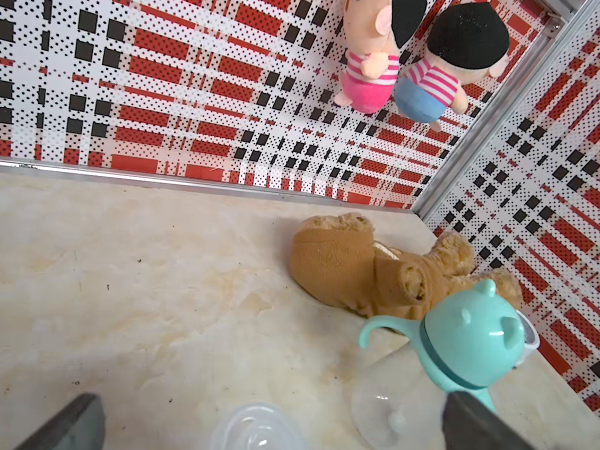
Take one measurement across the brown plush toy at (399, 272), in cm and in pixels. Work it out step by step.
True size ≈ 30.5 cm
Opposite edges: (292, 251), (521, 296)
Apparent size = √((521 - 292)² + (296 - 251)²) = 233 px
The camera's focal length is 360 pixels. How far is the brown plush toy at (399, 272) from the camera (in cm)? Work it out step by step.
Depth = focal length · true size / apparent size = 360 · 30.5 / 233 = 47.1 cm
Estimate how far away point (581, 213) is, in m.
0.655
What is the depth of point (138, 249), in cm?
42.1
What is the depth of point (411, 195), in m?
0.869
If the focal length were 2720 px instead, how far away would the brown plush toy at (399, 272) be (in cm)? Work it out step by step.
Depth = focal length · true size / apparent size = 2720 · 30.5 / 233 = 356.1 cm
